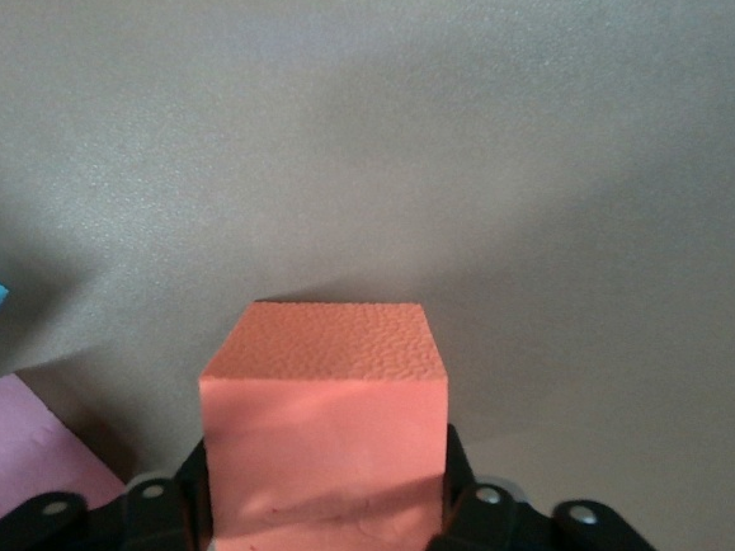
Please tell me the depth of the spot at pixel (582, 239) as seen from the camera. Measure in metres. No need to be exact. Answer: The camera is 0.17 metres from the spot at pixel (582, 239).
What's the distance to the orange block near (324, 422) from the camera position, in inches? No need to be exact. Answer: Looks like 5 inches.
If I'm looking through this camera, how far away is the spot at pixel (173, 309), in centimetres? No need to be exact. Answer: About 17 centimetres.
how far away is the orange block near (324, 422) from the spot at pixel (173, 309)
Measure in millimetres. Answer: The distance is about 84 millimetres.
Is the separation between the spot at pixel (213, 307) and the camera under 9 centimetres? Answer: No
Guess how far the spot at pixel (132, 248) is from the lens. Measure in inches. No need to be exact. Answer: The camera is 7 inches from the spot at pixel (132, 248).
